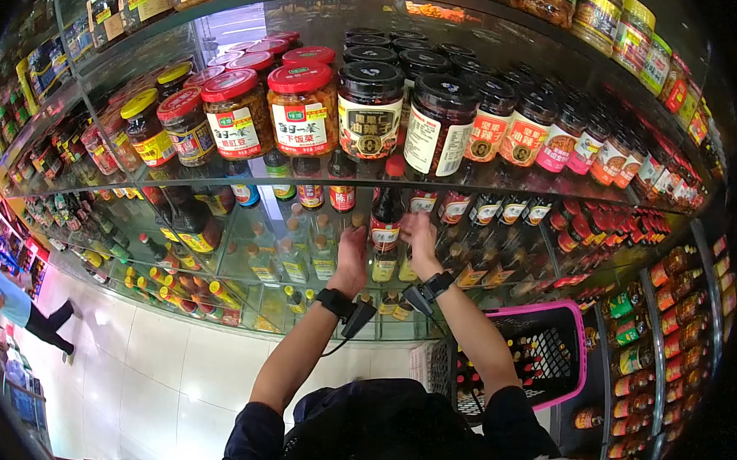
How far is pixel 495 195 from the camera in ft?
1.75

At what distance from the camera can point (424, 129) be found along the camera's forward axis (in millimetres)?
223

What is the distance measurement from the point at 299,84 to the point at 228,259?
0.85m

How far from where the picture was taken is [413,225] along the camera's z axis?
53.4 cm

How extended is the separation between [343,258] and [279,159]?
0.877 ft

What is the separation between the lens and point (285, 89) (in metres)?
0.21

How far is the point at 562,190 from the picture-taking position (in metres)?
0.50

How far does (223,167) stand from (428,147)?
0.47 metres

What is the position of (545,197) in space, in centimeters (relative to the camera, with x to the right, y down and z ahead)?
(44.6, -7.2, 53.2)

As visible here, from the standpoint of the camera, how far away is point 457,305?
41.1cm

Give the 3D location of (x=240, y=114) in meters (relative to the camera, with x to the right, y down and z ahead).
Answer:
(-0.131, -0.118, 0.222)

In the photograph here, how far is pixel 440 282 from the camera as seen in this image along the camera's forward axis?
0.44 meters

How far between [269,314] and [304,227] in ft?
2.08

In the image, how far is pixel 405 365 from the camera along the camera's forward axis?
1.32 m

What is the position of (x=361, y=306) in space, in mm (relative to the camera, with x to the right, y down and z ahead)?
(-10, 128, 421)

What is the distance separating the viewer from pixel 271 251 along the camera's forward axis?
28.73 inches
